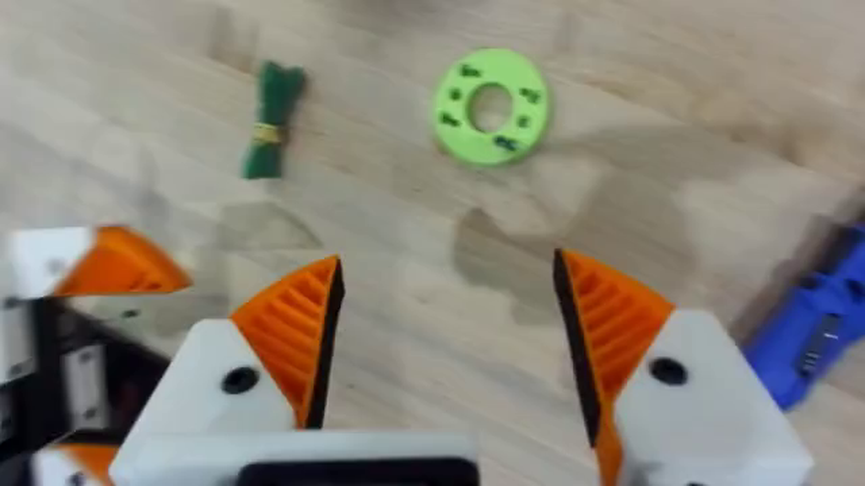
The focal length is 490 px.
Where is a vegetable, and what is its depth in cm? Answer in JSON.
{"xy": [272, 120], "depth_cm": 42.0}
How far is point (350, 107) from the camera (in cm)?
42.1
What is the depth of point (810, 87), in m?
0.347
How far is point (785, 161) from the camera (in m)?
0.357
